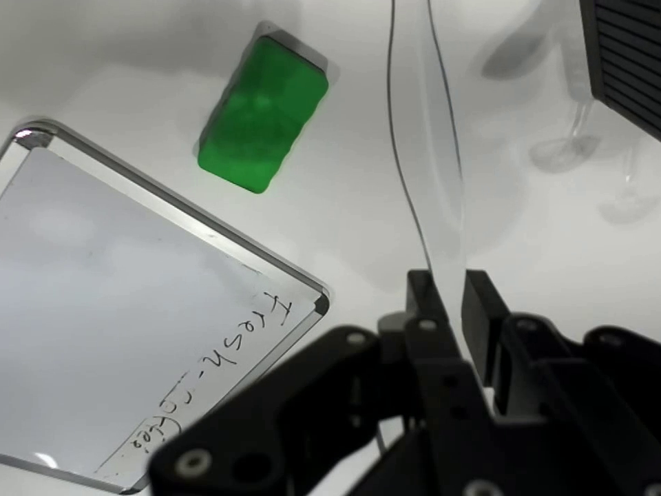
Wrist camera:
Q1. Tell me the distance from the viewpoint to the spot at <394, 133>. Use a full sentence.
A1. The z-distance from the camera to the spot at <394, 133> is 40.1 cm.

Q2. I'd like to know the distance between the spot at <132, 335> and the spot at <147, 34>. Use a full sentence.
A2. Going straight from the spot at <132, 335> to the spot at <147, 34> covers 26.7 cm.

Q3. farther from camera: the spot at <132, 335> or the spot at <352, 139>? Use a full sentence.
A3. Ranking the spot at <132, 335> and the spot at <352, 139> by depth, the farther comes out as the spot at <132, 335>.

